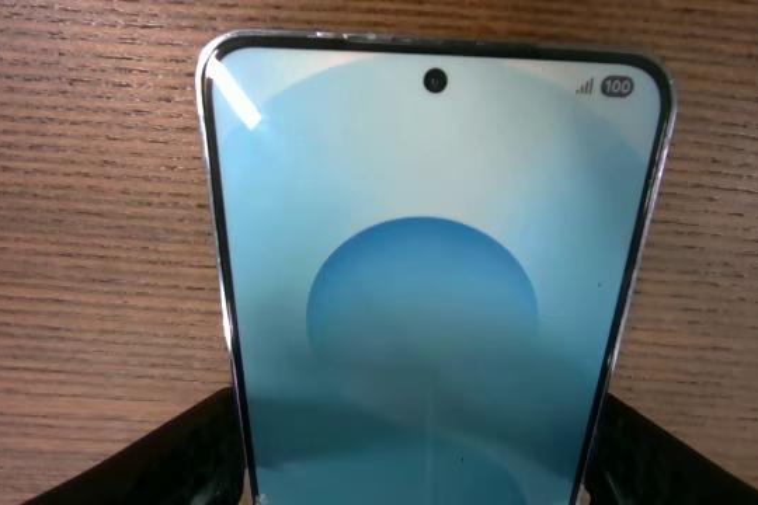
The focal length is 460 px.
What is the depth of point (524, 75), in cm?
6.5
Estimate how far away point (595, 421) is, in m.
0.088
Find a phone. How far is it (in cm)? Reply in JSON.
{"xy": [435, 167], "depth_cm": 6.9}
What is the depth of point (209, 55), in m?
0.065
